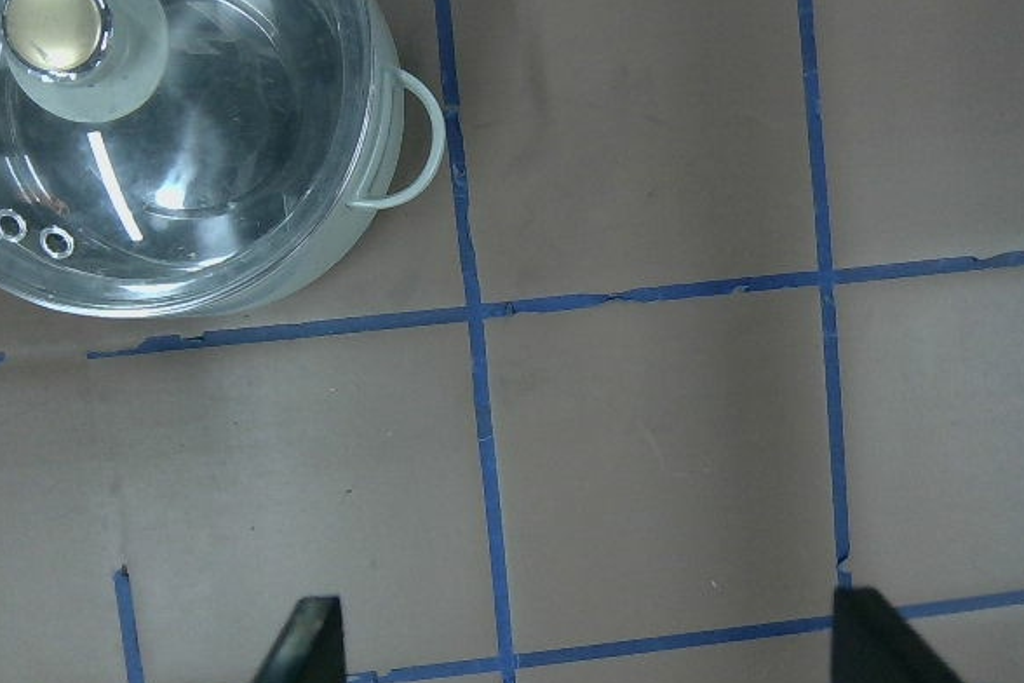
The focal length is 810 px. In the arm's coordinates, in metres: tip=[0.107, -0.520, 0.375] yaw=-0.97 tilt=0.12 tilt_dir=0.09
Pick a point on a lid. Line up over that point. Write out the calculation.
Lid: at (133, 187)
Where the gripper would land: (509, 404)
Error right in the image ≈ -0.206 m
Error up in the image ≈ 0.135 m
Image right, in the arm's axes = (cos(yaw), sin(yaw)) = (cos(-0.97), sin(-0.97)) = (0.565, -0.825)
Image up, in the arm's axes = (-sin(yaw), cos(yaw)) = (0.825, 0.565)
Move = error right * image right + error up * image up = -0.206 * (0.565, -0.825) + 0.135 * (0.825, 0.565) = (-0.005, 0.246) m
Goal = tip + move = (0.107, -0.520) + (-0.005, 0.246) = (0.102, -0.274) m
Distance to move = sqrt((-0.005)^2 + 0.246^2) = 0.246 m
Lined up to begin with (within 0.02 m)? 0.246 >= 0.02, so no
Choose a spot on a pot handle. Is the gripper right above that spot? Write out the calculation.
Pot handle: at (411, 86)
Where the gripper would land: (509, 404)
Error right in the image ≈ -0.049 m
Error up in the image ≈ 0.173 m
Image right, in the arm's axes = (cos(yaw), sin(yaw)) = (cos(-0.97), sin(-0.97)) = (0.565, -0.825)
Image up, in the arm's axes = (-sin(yaw), cos(yaw)) = (0.825, 0.565)
Move = error right * image right + error up * image up = -0.049 * (0.565, -0.825) + 0.173 * (0.825, 0.565) = (0.115, 0.138) m
Goal = tip + move = (0.107, -0.520) + (0.115, 0.138) = (0.222, -0.382) m
Distance to move = sqrt(0.115^2 + 0.138^2) = 0.180 m
Lined up (within 0.02 m)? 0.180 >= 0.02, so no
